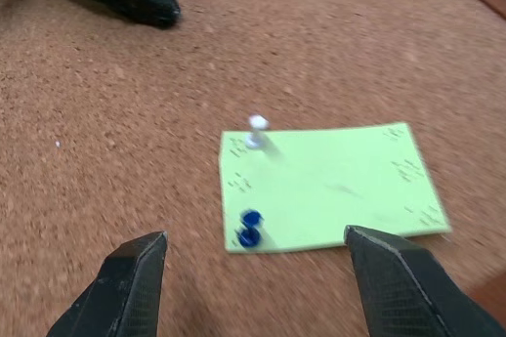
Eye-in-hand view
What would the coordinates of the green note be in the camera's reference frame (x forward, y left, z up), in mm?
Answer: (143, -35, 8)
